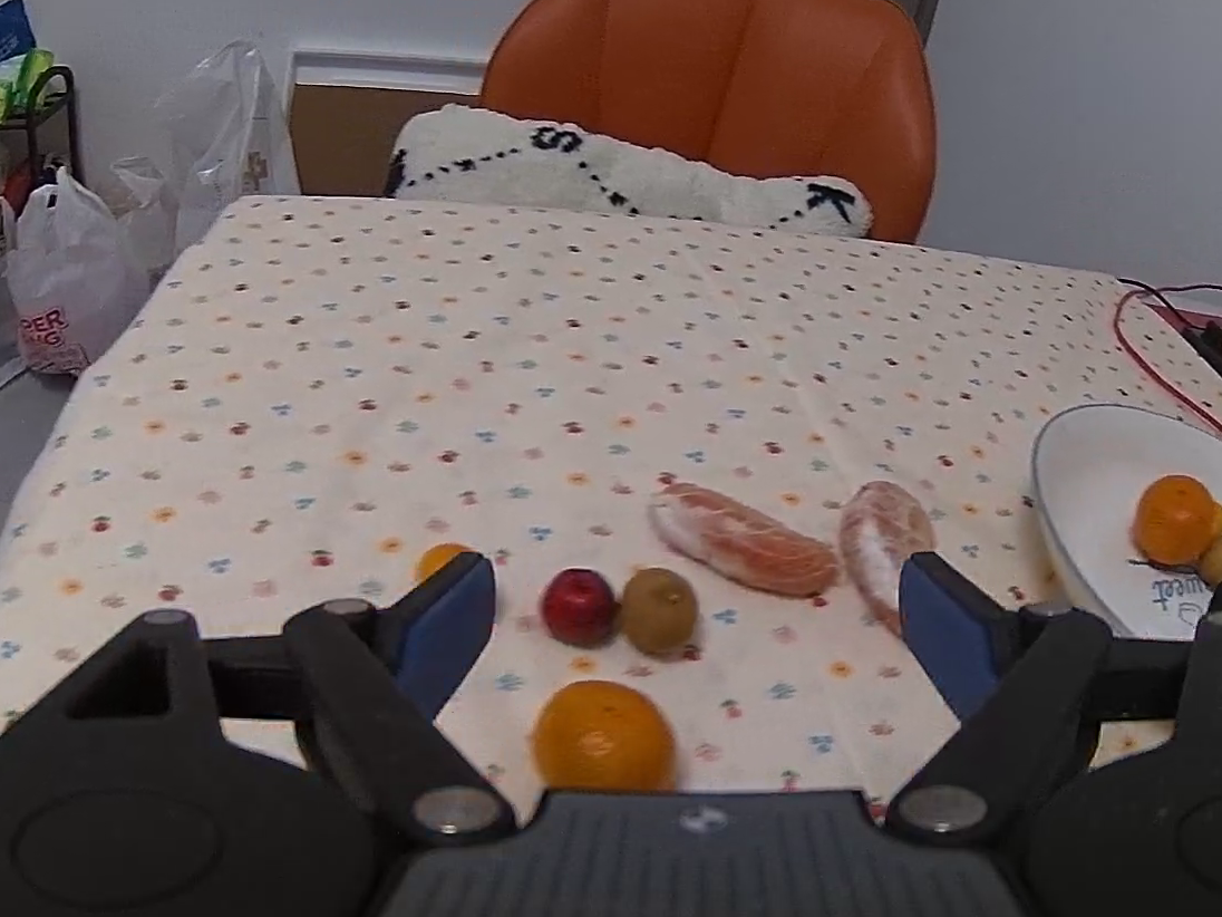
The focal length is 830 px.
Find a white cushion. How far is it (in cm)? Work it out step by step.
Location: (623, 172)
Opposite edges: (392, 149), (859, 189)
Size in pixels = √((859 − 392)² + (189 − 149)²) = 469 px
Physical size ≈ 46.6 cm
Distance = focal length × physical size ÷ size in pixels = 830 × 46.6 ÷ 469 = 82.5 cm
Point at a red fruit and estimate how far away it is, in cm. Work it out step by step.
Location: (581, 604)
Opposite edges: (539, 600), (617, 614)
Size in pixels = √((617 − 539)² + (614 − 600)²) = 79 px
Physical size ≈ 2.5 cm
Distance = focal length × physical size ÷ size in pixels = 830 × 2.5 ÷ 79 = 26.3 cm
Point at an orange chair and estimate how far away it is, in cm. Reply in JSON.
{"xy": [724, 71], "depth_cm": 86.5}
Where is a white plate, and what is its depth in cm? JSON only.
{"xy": [1092, 484], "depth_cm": 37.3}
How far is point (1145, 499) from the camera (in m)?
0.347
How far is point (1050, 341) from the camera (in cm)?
53.2
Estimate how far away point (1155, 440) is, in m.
0.395
